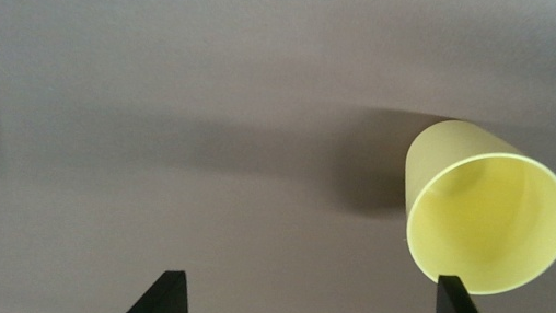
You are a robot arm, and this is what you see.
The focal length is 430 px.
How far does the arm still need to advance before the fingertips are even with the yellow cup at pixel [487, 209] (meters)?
0.090
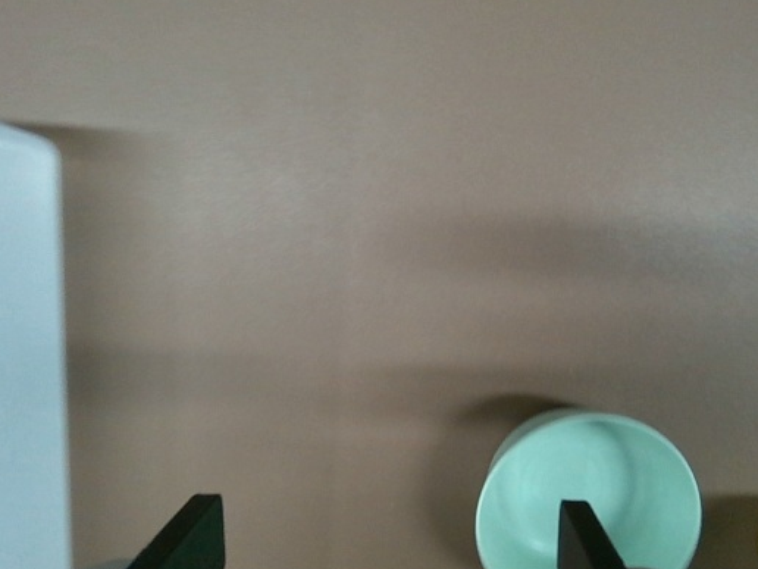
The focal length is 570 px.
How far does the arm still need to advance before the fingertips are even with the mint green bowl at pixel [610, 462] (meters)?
0.173
